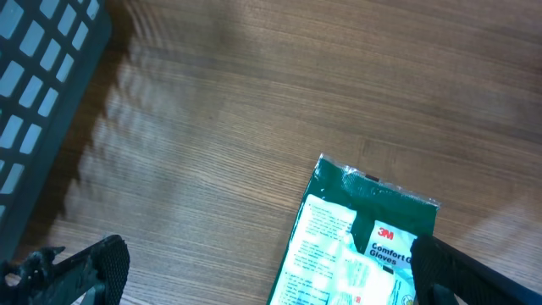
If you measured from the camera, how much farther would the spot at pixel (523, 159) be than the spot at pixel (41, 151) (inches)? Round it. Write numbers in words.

Two inches.

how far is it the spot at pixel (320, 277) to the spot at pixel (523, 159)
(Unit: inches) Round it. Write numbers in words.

Eleven inches.

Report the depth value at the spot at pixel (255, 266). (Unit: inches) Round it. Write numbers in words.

Eleven inches.

